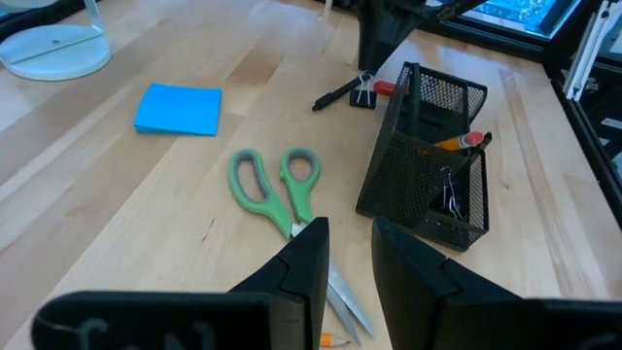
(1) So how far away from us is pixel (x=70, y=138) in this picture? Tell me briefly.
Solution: Maybe 29.0 centimeters.
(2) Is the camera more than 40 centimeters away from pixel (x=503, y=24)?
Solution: yes
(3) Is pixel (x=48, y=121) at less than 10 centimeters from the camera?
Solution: no
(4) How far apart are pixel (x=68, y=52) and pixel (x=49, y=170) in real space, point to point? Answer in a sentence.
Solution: They're about 16.9 centimeters apart.
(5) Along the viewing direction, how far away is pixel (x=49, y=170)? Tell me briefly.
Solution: Roughly 26.5 centimeters.
